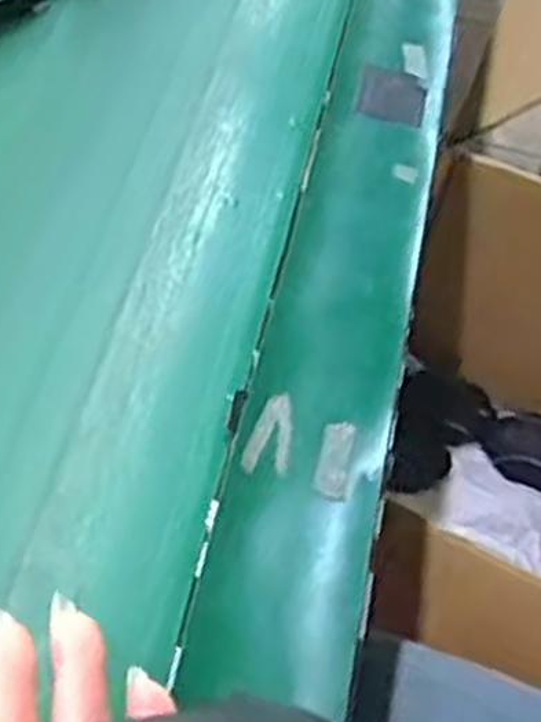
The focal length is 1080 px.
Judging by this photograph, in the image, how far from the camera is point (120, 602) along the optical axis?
32.5 cm

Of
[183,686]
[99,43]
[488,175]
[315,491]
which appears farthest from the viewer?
[488,175]

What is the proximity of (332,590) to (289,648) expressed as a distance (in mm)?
24

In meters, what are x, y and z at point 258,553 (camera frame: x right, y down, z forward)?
(-0.004, 0.058, 0.339)

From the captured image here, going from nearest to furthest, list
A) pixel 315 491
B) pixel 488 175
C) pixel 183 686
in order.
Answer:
pixel 183 686, pixel 315 491, pixel 488 175

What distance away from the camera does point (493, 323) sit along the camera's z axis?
3.559ft

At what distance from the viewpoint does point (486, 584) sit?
0.73m

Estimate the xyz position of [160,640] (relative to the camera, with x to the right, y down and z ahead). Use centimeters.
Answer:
(-3.2, 8.0, 32.0)

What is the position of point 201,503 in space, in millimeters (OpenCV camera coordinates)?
(-22, 45, 347)

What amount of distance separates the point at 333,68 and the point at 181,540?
0.798 feet

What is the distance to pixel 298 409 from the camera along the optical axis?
0.37 meters

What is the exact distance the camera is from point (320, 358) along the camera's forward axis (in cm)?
38.3

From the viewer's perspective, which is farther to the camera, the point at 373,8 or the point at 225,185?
the point at 373,8

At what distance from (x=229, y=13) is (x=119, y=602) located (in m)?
0.31

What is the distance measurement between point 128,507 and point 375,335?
0.11 m

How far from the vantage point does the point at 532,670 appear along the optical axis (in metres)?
0.72

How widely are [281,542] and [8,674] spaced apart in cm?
12.2

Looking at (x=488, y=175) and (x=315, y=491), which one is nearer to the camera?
(x=315, y=491)

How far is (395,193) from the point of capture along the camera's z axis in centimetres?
43.6

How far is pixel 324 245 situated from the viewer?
1.366 feet

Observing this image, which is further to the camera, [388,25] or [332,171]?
[388,25]

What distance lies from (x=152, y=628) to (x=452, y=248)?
77.5cm

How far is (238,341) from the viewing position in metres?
0.39
